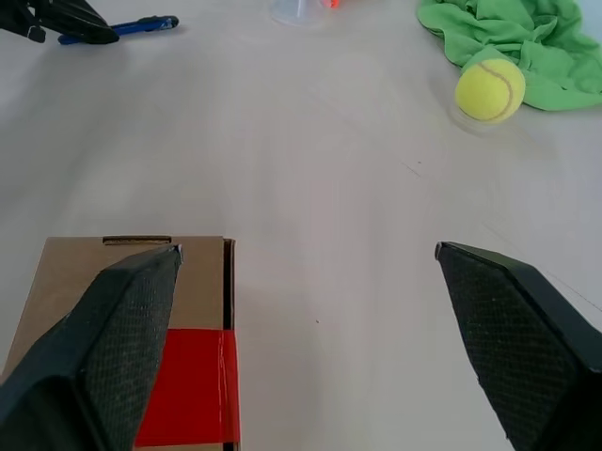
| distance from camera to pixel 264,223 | 285 millimeters |
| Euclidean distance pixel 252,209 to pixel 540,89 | 390 millimeters |
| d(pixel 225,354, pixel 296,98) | 285 millimeters |
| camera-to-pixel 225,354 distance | 165 millimeters |
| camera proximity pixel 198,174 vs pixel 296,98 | pixel 198,174 |
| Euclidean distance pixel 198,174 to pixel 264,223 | 71 millimeters |
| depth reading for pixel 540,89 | 439 millimeters |
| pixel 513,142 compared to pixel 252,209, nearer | pixel 252,209 |
